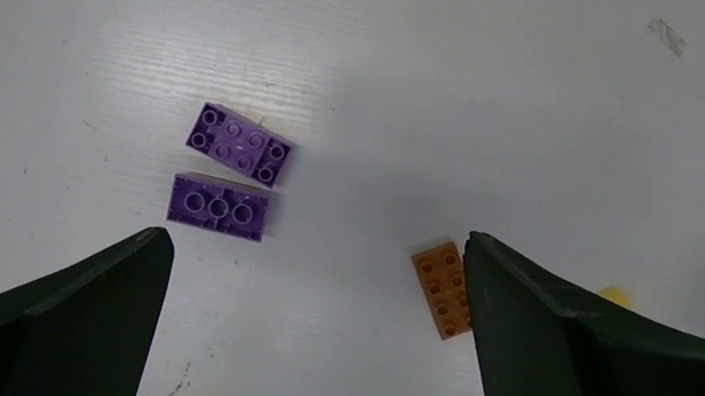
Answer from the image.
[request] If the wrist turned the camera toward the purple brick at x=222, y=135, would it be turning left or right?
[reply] left
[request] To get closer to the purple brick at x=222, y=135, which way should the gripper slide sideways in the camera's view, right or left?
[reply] left
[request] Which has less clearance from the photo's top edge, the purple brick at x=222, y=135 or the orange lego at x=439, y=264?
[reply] the purple brick
